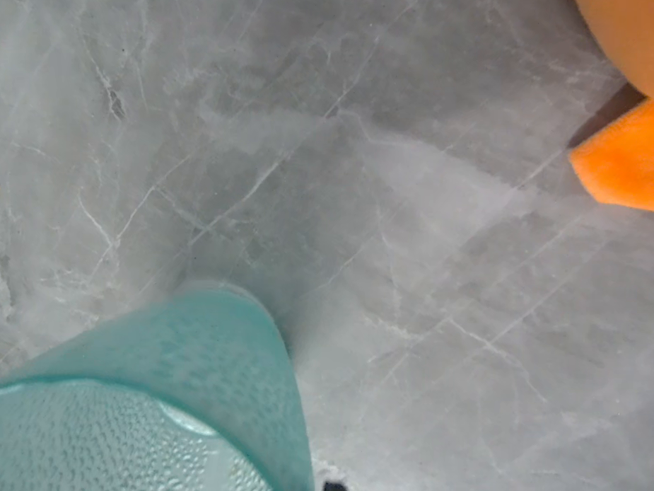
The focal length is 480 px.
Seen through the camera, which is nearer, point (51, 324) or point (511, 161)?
point (511, 161)

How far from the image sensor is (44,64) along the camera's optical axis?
0.637 feet

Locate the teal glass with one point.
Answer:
(102,487)

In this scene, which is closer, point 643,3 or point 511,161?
point 643,3

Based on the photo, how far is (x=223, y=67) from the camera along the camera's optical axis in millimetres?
185

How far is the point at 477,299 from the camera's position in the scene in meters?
0.180

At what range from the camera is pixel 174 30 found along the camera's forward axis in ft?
0.611

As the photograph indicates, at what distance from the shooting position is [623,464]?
17.8 centimetres

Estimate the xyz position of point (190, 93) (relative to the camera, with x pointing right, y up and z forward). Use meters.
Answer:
(-0.055, 0.057, 0.187)

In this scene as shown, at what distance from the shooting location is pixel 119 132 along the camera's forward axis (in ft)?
0.631

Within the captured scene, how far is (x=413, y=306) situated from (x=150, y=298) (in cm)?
10.8

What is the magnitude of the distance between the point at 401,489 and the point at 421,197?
10.6cm

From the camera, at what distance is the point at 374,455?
189mm

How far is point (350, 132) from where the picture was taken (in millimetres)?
181

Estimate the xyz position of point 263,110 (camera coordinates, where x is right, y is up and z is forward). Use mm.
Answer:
(-25, 49, 184)

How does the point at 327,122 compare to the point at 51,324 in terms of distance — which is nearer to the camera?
the point at 327,122

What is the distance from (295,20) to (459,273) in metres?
0.108

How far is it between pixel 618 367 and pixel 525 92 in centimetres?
9.6
